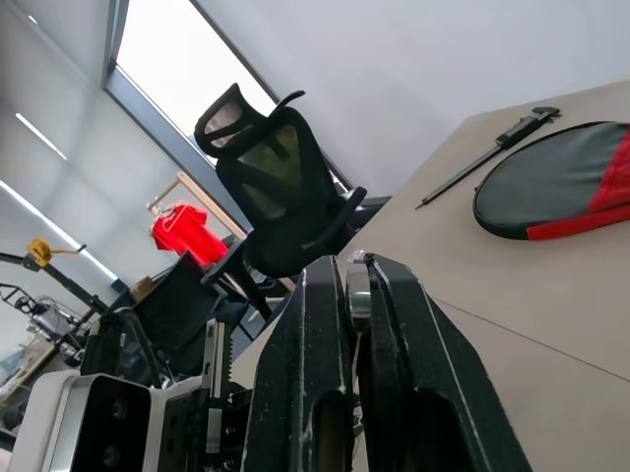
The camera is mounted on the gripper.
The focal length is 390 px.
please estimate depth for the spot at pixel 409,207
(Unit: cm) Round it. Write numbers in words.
sixty-five centimetres
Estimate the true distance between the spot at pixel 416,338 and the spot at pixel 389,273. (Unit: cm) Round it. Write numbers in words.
two centimetres
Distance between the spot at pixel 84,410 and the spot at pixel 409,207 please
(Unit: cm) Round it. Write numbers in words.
fifty-eight centimetres
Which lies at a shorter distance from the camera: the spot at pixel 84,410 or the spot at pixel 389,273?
the spot at pixel 389,273
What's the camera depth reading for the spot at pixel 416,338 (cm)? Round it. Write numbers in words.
six centimetres
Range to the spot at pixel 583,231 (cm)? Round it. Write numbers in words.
thirty-five centimetres
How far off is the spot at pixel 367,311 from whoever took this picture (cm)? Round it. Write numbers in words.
seven centimetres
